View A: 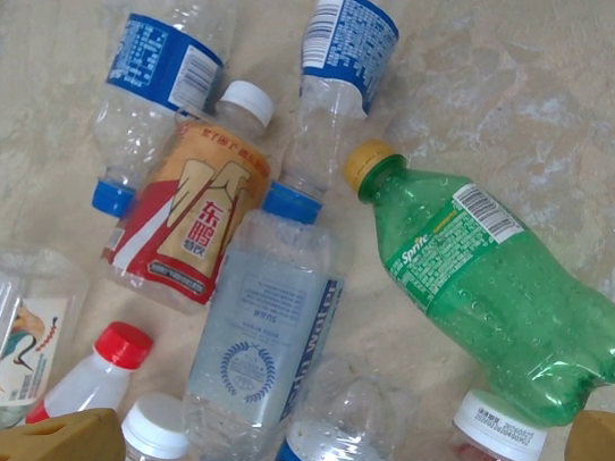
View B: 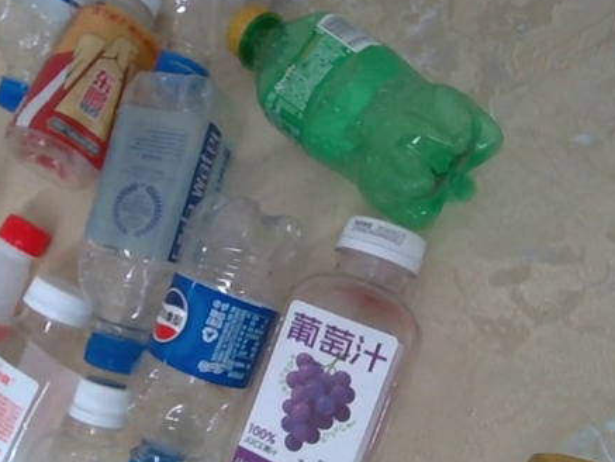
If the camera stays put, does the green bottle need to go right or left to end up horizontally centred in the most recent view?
Left
